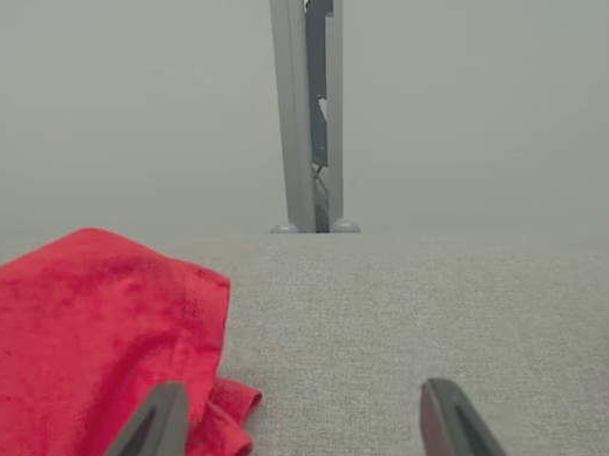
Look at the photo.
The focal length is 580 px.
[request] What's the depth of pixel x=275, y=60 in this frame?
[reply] 65.8 cm
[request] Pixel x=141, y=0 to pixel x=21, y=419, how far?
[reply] 54.7 cm
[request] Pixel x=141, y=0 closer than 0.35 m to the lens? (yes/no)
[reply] No
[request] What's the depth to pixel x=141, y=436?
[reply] 8.7 cm
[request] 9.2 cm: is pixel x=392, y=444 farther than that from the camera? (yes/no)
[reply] Yes
